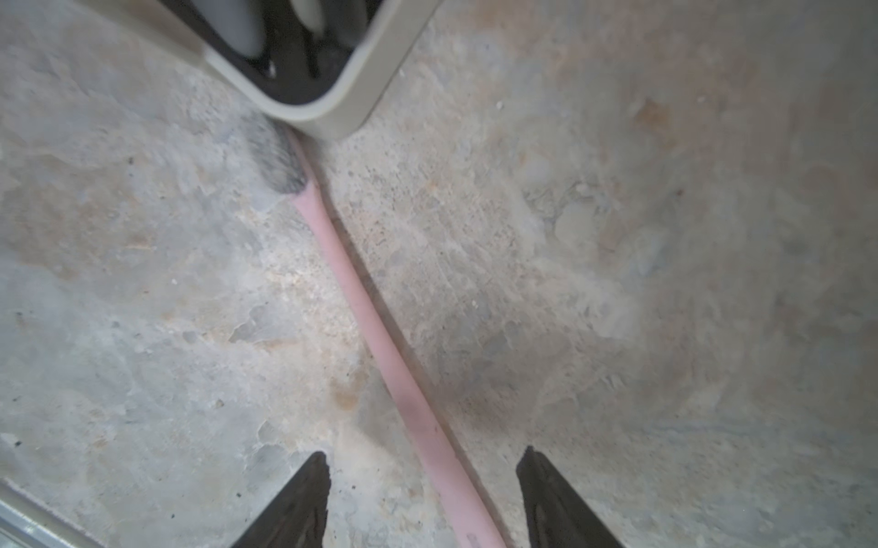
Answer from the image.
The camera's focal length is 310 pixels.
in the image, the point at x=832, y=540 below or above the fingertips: Below.
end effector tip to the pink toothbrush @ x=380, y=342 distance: 0.039 metres.
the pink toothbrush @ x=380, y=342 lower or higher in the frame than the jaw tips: Higher.
